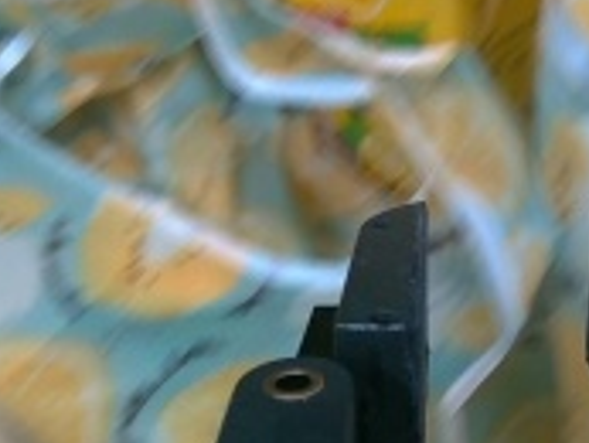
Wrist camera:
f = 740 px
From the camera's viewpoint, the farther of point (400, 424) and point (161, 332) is point (161, 332).
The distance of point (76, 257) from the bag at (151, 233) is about 2.1cm.
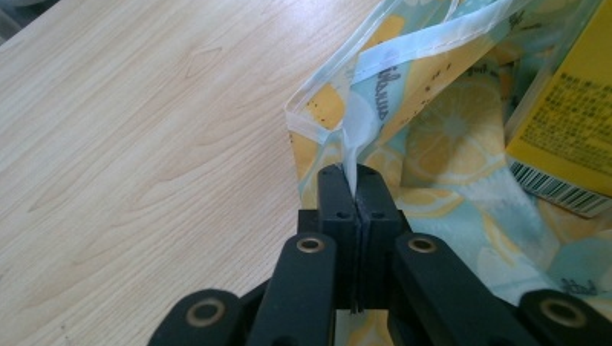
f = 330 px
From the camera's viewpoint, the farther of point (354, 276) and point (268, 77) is point (268, 77).
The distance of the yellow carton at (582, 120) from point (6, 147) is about 32.4cm.
